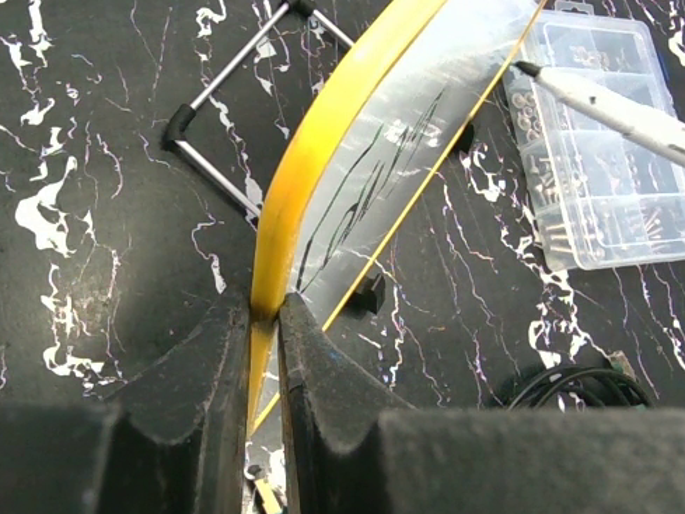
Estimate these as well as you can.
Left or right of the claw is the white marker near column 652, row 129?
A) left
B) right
B)
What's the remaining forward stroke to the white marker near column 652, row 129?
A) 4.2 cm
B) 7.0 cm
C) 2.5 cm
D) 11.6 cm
A)
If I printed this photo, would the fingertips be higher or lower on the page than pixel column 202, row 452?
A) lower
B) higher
B)
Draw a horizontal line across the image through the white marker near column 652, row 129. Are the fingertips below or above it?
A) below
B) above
A)
